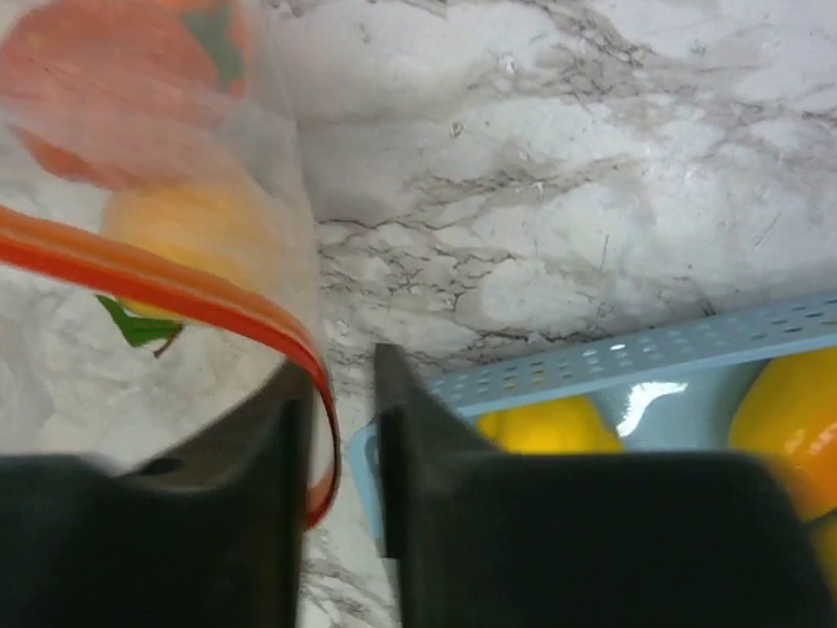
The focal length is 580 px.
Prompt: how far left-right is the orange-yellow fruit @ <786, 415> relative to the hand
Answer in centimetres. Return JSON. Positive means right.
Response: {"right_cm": 21}

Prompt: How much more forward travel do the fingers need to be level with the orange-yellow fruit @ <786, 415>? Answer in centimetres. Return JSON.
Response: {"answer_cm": 4}

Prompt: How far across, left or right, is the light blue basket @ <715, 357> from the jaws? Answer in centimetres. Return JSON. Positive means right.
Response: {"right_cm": 16}

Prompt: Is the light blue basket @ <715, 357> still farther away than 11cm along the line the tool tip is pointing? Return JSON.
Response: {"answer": false}

